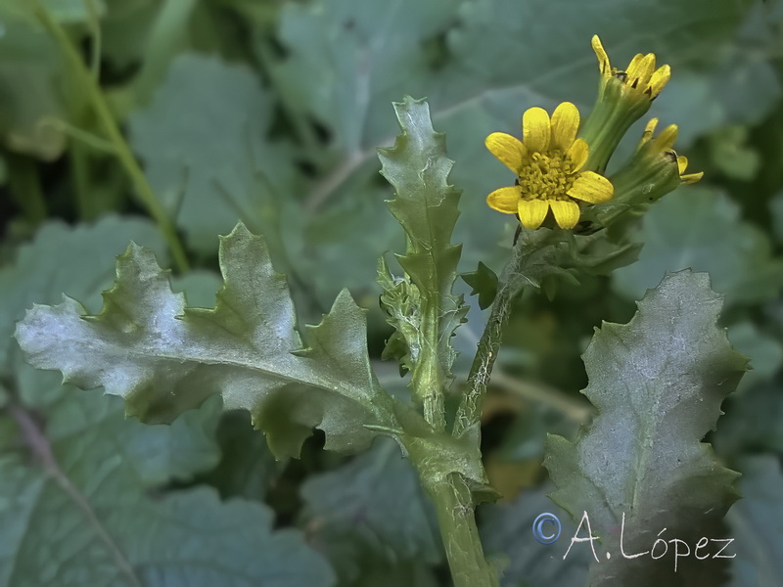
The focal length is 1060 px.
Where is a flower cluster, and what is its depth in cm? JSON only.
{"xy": [587, 152], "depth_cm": 10.4}
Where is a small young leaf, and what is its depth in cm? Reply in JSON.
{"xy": [219, 350], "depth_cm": 10.7}
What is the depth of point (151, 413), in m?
0.107
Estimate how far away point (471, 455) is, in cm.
10.2
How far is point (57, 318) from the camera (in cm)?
10.5
